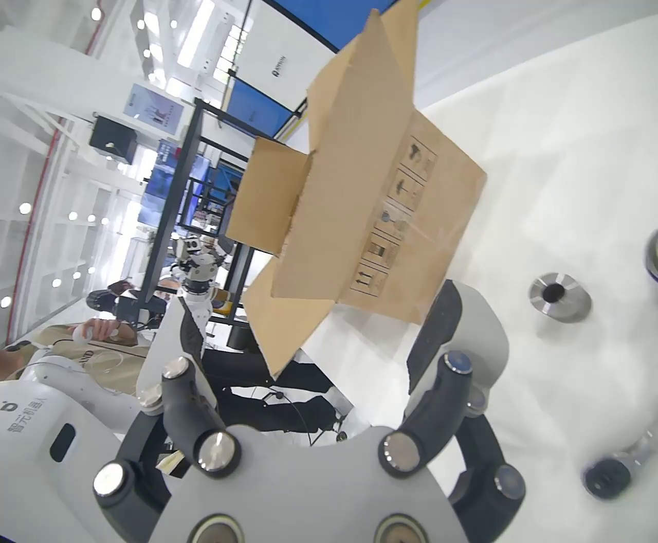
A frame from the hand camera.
Checking: how far is the metal socket at pixel (561,297) from my camera right now, in centimetres? Around 20.2 cm.
In this image, which is closer: point (250,53) or point (361,293)? Point (361,293).
Which one is more in the foreground, point (144,438) or point (282,66)? Point (144,438).
